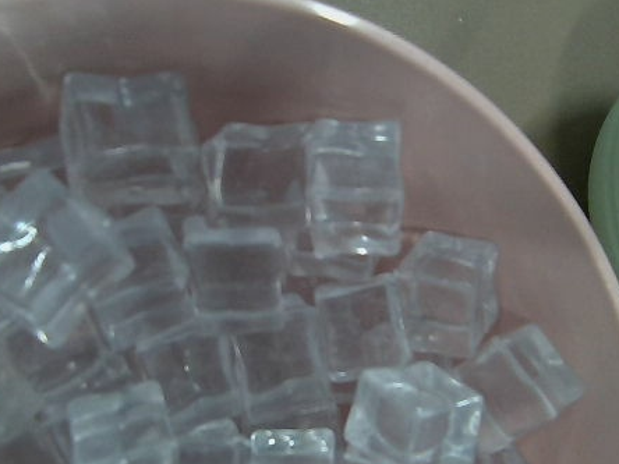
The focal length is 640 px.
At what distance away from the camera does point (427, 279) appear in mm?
158

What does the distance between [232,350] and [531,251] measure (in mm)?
73

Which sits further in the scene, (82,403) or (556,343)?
(556,343)

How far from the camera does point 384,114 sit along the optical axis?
0.140 m

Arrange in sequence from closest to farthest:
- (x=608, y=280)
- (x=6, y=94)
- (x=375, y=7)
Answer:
(x=6, y=94) < (x=608, y=280) < (x=375, y=7)

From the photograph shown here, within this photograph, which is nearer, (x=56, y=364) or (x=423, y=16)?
(x=56, y=364)

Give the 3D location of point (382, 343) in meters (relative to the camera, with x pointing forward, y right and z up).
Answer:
(0.156, 0.018, -0.027)

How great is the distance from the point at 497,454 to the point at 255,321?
0.069 meters

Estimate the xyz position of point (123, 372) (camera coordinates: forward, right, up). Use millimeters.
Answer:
(143, -42, -32)

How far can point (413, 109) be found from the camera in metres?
0.136

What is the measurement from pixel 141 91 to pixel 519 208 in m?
0.085

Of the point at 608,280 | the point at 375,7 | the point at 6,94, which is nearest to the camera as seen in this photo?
the point at 6,94

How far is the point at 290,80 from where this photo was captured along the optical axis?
135 millimetres

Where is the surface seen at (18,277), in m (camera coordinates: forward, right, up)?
(0.118, -0.054, -0.009)

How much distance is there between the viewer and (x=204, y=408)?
0.149 metres

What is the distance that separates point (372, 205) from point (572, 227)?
1.68 inches

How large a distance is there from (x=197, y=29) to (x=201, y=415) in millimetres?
85

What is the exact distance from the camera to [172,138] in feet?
0.448

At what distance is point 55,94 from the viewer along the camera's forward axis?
0.128m

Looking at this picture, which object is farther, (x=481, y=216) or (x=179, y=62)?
(x=481, y=216)

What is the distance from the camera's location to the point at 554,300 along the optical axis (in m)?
0.153

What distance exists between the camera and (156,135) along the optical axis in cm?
13.5

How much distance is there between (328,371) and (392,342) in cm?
1.7
